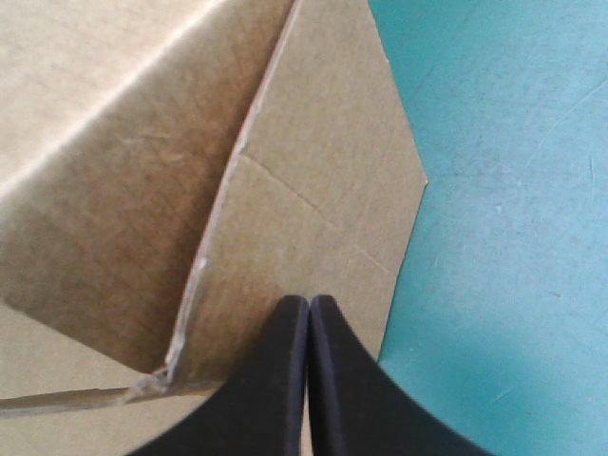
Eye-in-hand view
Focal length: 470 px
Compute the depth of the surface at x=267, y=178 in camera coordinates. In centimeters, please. ~10.4 centimeters.
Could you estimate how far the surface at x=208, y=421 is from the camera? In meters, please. ~0.067 meters.
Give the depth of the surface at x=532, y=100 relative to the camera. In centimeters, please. ~24.9 centimeters.
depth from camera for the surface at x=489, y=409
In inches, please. ~8.8 inches.
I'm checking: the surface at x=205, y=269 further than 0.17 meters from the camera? Nope.
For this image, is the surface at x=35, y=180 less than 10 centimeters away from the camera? Yep.
